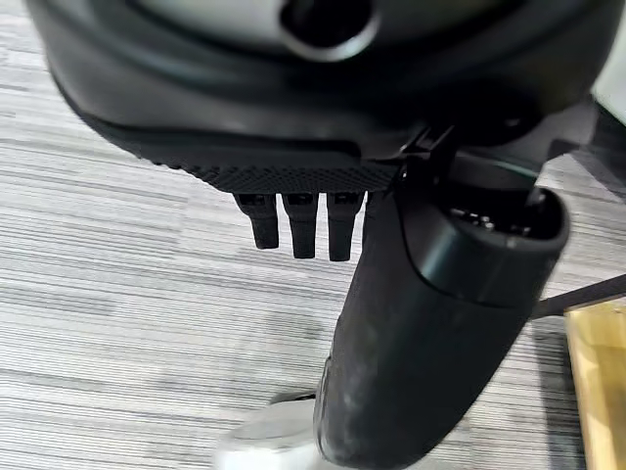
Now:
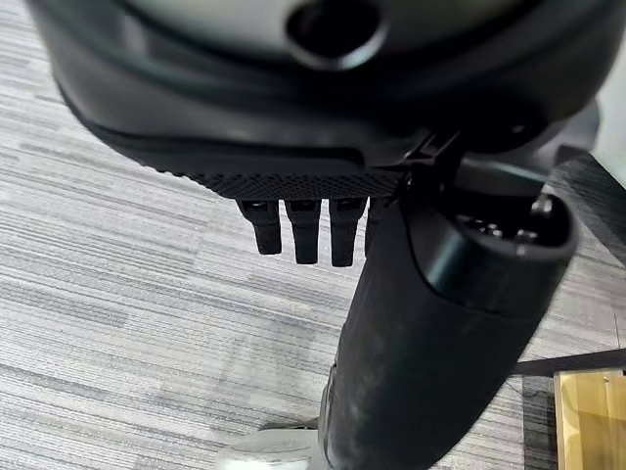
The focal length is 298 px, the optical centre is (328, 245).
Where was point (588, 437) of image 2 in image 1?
[606, 370]
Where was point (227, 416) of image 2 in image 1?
[235, 393]
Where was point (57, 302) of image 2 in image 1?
[39, 296]
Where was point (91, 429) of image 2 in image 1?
[95, 422]
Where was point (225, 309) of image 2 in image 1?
[218, 286]
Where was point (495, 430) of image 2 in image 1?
[510, 376]
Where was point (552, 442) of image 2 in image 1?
[567, 381]
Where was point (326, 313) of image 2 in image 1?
[324, 279]
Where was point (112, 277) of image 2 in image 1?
[94, 265]
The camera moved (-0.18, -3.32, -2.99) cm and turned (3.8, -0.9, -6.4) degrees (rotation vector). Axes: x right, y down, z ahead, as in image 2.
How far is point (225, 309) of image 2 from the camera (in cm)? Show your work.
Match in image 1: (218, 286)
Lens distortion: small
Without the rotation = (218, 286) rotated by (-3.8, 0.9, 6.4) degrees = (217, 294)
Shift in y = 294 − 309 = -15 px
Pixels from centre = 294 − 245 = 49 px
Depth = (focal length × move down − pixels from centre × move ahead) ÷ shift = (298 × (-3.32) − 49 × (-2.99)) ÷ (-15) = (-989.36 − (-146.51)) ÷ (-15) = -842.85 ÷ (-15) = 56.2 cm
